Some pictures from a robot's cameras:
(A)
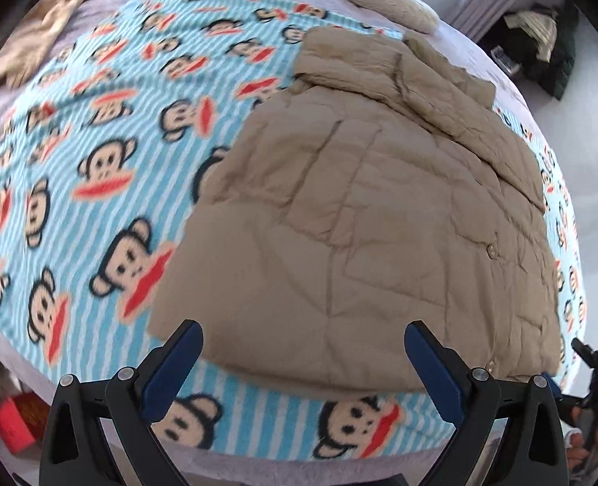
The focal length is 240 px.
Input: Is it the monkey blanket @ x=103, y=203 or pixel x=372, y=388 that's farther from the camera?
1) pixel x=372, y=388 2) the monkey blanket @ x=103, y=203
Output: 2
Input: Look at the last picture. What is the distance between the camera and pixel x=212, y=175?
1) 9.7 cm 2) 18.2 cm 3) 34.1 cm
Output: 2
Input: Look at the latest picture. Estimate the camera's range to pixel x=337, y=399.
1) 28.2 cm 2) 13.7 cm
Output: 2
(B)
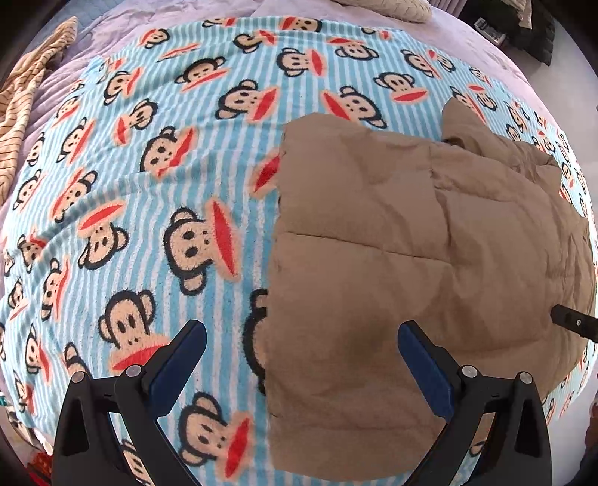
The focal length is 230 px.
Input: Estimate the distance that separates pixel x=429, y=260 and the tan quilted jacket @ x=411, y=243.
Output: 1.6 cm.
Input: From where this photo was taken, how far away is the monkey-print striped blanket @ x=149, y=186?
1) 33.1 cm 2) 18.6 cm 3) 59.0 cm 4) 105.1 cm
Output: 2
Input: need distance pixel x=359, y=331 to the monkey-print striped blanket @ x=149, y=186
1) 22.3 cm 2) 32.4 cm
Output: 1
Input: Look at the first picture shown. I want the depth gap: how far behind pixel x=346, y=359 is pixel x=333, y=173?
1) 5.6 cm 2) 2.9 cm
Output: 1
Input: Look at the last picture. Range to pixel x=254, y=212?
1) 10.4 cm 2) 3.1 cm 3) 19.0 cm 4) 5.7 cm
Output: 3
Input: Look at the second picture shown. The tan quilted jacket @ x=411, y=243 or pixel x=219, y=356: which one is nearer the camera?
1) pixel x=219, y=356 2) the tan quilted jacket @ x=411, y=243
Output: 2
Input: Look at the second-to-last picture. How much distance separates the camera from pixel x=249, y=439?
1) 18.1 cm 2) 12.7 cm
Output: 2
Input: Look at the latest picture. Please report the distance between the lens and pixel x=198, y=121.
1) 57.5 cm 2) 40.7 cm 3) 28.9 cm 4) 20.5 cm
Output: 4
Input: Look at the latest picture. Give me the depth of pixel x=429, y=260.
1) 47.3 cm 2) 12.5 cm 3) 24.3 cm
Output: 2
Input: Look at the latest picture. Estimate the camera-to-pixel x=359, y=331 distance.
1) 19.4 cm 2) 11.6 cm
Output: 2
